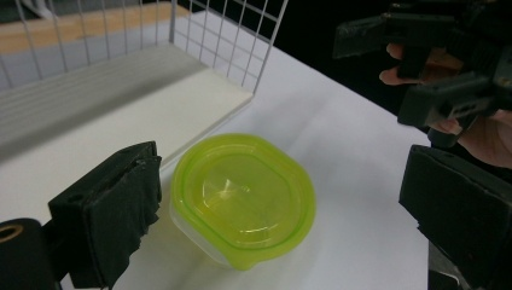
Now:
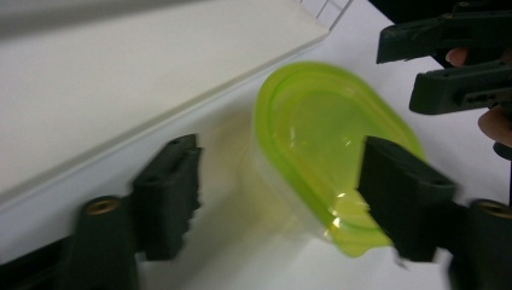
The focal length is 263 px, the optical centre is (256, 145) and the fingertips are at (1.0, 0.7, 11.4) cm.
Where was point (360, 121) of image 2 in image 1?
[259, 170]
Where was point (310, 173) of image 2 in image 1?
[217, 219]
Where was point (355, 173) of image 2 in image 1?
[255, 212]
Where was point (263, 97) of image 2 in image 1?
[178, 174]
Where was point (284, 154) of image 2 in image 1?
[195, 211]
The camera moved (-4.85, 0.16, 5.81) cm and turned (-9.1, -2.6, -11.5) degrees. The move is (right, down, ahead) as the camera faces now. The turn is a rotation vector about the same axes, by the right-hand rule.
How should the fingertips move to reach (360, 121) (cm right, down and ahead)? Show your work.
In image 1: (259, 170)
Lens distortion: small
Without the rotation = (259, 170) rotated by (9.1, 2.6, 11.5) degrees = (270, 130)
Shift in x = 270 − 360 = -90 px
Pixels from centre = 270 − 256 = 14 px
Depth = (focal length × move right − pixels from centre × move ahead) ÷ shift = (263 × (-4.85) − 14 × 5.81) ÷ (-90) = (-1275.55 − 81.34) ÷ (-90) = -1356.89 ÷ (-90) = 15.1 cm
Right of the camera = (x − centre x) × depth ÷ focal length = (360 − 256) × 15.1 ÷ 263 = 6.0 cm
Down from the camera = (y − centre y) × depth ÷ focal length = (121 − 145) × 15.1 ÷ 263 = -1.4 cm
Offset = (right, down, depth) − fingertips = (6.0, -1.4, 15.1) − (1.0, 0.7, 11.4) = (5.0, -2.1, 3.7) cm
If I closed now, would that point be between the fingertips? no
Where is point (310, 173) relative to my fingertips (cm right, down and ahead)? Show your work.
In image 1: (217, 219)
Lens distortion: small
Without the rotation = (217, 219) rotated by (9.1, 2.6, 11.5) degrees = (221, 168)
Shift in x = 221 − 310 = -89 px
Pixels from centre = 221 − 256 = -35 px
Depth = (focal length × move right − pixels from centre × move ahead) ÷ shift = (263 × (-4.85) − (-35) × 5.81) ÷ (-89) = (-1275.55 − (-203.35)) ÷ (-89) = -1072.2 ÷ (-89) = 12.0 cm
Right of the camera = (x − centre x) × depth ÷ focal length = (310 − 256) × 12.0 ÷ 263 = 2.5 cm
Down from the camera = (y − centre y) × depth ÷ focal length = (173 − 145) × 12.0 ÷ 263 = 1.3 cm
Offset = (right, down, depth) − fingertips = (2.5, 1.3, 12.0) − (1.0, 0.7, 11.4) = (1.5, 0.6, 0.6) cm
If I closed now, would that point be between the fingertips? maybe
